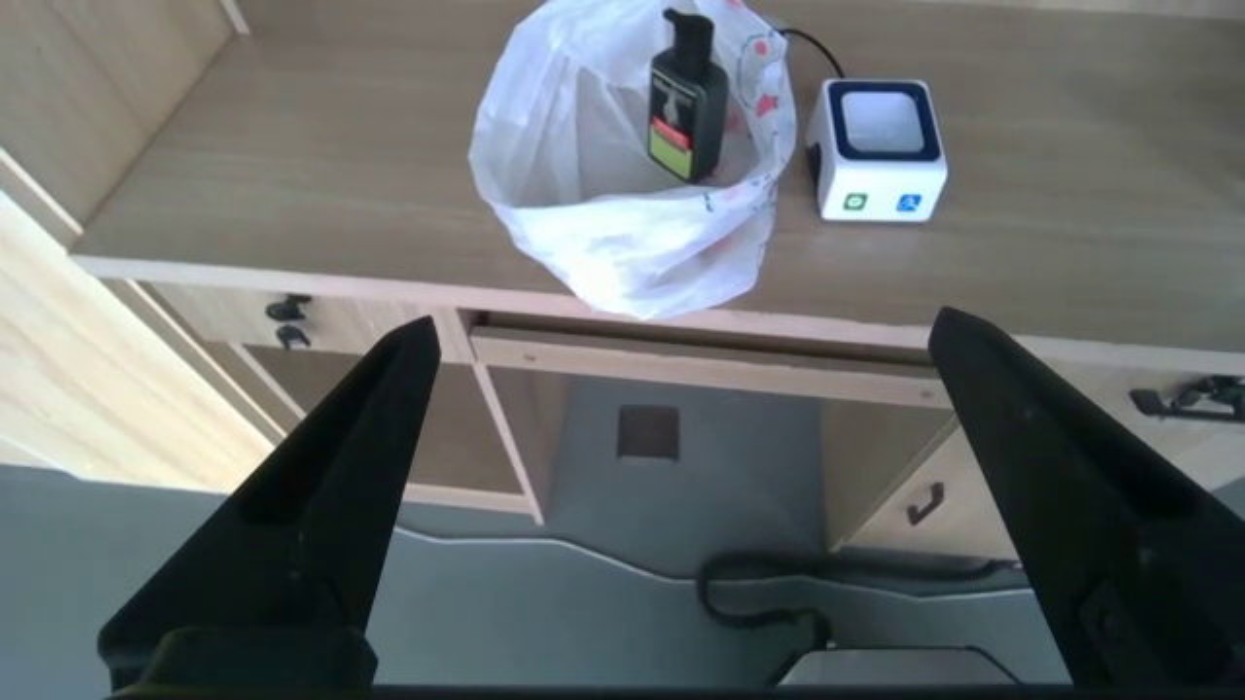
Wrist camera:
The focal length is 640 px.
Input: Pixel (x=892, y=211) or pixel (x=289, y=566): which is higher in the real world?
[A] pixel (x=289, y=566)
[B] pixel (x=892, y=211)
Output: [A]
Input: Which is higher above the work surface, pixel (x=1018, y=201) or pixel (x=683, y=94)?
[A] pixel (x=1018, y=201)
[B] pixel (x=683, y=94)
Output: [B]
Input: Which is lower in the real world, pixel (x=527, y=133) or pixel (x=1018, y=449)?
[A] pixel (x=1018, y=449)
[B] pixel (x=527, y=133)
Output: [B]
